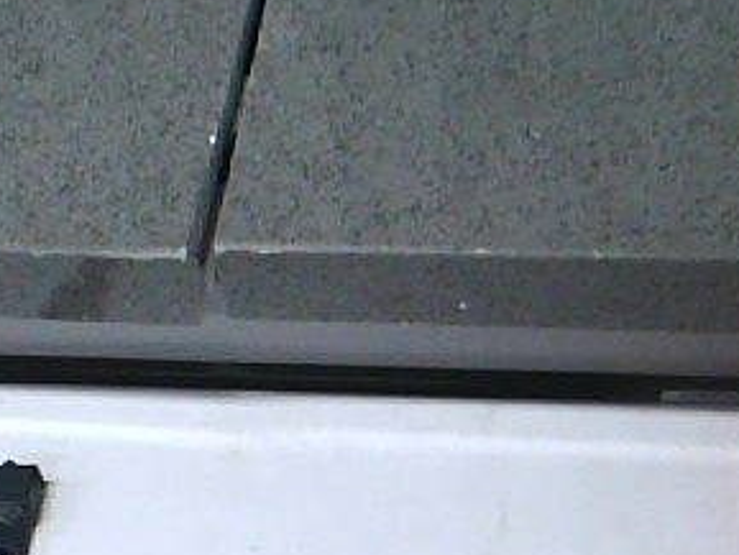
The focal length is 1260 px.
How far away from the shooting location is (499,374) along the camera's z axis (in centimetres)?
52.2

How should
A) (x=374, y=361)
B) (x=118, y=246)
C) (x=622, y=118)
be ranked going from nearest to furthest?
(x=118, y=246) → (x=622, y=118) → (x=374, y=361)

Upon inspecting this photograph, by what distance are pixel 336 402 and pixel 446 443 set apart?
4.9 centimetres

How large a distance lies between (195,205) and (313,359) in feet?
0.30

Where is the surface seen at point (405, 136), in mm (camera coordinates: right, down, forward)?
(13, -53, 484)

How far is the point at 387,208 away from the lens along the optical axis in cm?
45.8

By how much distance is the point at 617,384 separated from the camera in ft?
1.69

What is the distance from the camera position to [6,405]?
52.3cm

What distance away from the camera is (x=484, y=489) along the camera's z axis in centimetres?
48.6

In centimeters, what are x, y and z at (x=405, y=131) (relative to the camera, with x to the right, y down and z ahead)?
(1.3, -5.5, 48.5)

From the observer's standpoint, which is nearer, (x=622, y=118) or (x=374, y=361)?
(x=622, y=118)

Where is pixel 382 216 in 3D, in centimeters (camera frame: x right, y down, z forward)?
(0.4, -2.2, 45.6)

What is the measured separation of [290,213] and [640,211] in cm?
12.3

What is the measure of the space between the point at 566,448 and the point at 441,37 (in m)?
0.17

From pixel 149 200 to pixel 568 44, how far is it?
0.18m

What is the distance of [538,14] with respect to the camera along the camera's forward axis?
0.53 m

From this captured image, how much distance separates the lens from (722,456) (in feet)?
1.61

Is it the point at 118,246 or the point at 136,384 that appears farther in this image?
the point at 136,384

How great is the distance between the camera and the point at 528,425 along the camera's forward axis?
0.51m

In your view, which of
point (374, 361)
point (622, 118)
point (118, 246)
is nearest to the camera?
point (118, 246)

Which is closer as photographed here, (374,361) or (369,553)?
(369,553)

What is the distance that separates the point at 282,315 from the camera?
0.47 metres

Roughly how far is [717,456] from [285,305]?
176mm
